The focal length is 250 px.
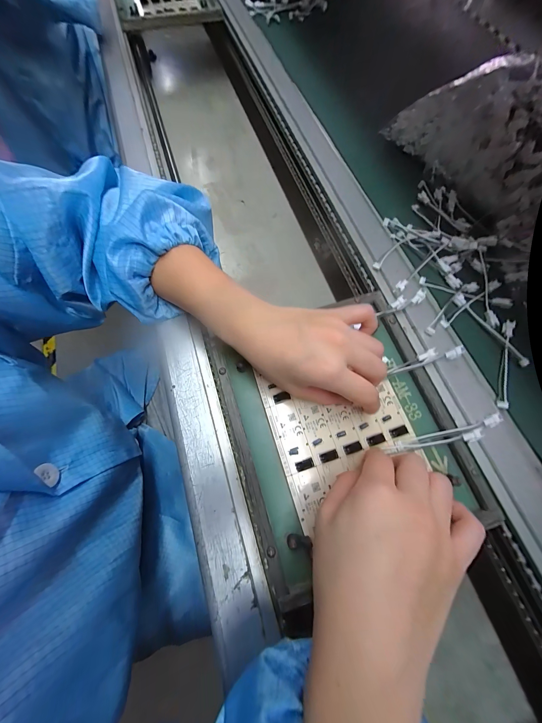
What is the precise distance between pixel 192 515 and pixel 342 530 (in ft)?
0.421

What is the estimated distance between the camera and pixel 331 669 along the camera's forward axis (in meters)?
0.123

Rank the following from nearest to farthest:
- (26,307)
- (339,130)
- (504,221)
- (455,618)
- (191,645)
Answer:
(26,307), (455,618), (504,221), (191,645), (339,130)

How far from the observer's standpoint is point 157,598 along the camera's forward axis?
1.112 ft

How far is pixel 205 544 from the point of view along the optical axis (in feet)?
0.674

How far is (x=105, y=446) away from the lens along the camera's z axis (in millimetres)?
260

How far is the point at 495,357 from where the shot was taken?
0.268 m

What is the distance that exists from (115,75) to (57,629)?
804 mm

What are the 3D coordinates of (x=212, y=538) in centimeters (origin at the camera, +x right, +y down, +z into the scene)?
(-4.8, 14.5, 20.7)

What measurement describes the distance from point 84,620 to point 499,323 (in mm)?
456

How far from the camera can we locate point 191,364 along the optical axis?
0.842 feet

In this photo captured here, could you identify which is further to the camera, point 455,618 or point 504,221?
point 504,221

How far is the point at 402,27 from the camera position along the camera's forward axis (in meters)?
0.522

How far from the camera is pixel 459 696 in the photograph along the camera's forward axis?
0.825ft

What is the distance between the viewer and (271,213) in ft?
1.579

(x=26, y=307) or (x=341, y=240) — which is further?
(x=341, y=240)

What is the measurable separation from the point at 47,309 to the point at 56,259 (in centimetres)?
5.4

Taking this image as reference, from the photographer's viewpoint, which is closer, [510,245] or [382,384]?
[382,384]

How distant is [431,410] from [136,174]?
35.6cm

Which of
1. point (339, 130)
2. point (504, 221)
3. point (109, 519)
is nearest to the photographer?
point (109, 519)

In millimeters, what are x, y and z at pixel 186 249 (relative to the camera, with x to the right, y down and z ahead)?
(-79, -104, 235)

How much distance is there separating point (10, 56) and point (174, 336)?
2.443ft

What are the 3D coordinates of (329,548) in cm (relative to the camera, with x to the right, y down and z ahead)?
(3.5, 11.1, 15.0)
